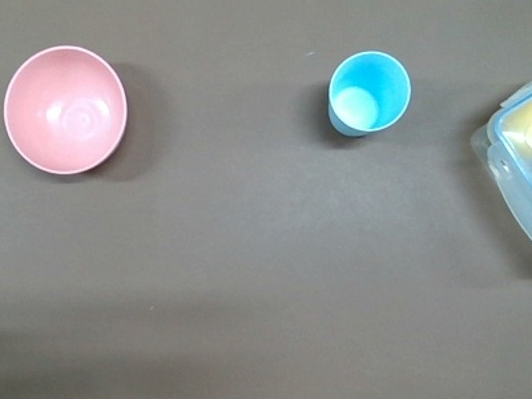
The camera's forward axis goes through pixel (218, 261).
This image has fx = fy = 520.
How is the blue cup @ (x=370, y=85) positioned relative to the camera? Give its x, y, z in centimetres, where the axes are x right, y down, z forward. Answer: (16.2, -18.8, 54.8)
